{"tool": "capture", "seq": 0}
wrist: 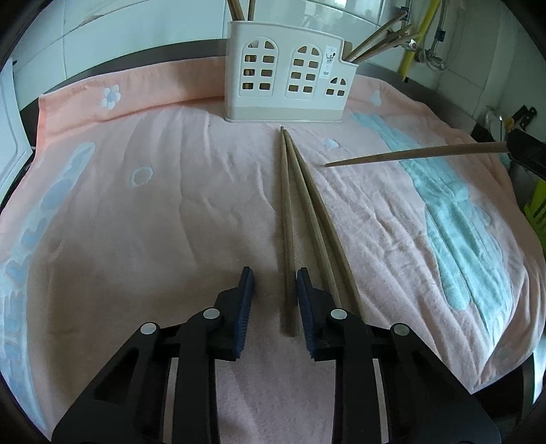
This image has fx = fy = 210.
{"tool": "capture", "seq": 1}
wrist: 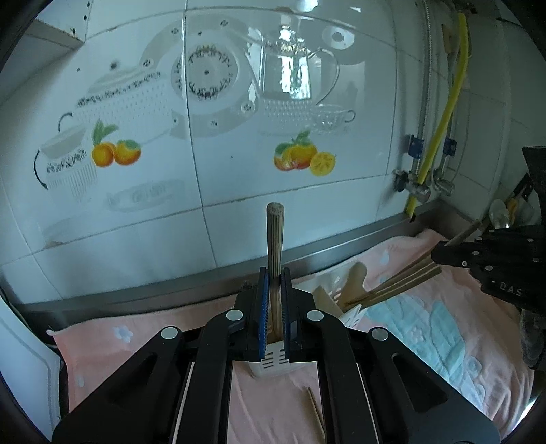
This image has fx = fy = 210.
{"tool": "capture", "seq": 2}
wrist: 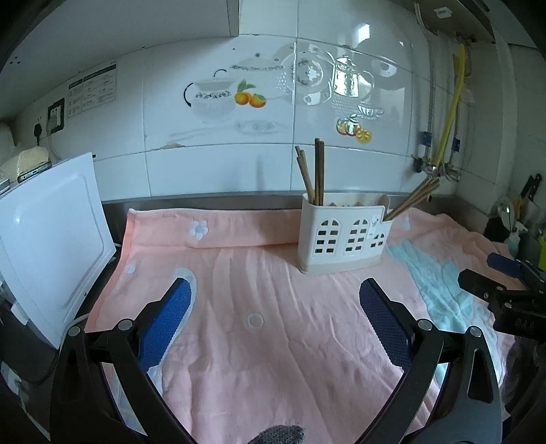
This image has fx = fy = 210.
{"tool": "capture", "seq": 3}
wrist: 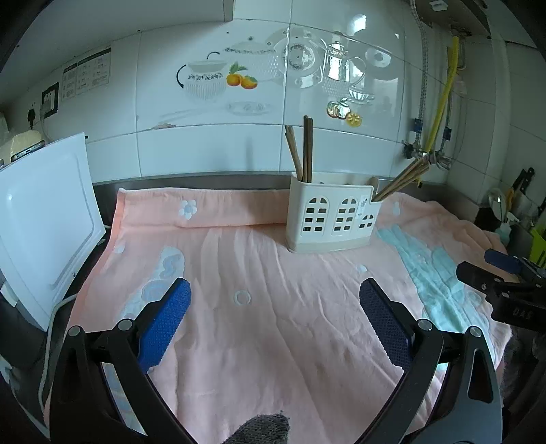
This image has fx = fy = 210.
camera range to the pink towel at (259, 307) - 282 millimetres
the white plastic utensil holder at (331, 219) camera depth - 375 millimetres
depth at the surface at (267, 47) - 328 millimetres
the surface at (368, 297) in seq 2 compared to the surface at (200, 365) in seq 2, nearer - the surface at (368, 297) in seq 2
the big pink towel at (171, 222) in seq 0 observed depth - 144 millimetres
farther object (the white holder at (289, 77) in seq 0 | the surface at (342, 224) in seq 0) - the white holder at (289, 77) in seq 0
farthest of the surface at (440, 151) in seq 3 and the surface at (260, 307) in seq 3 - the surface at (440, 151) in seq 3
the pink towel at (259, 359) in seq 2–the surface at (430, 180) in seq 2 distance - 422 millimetres
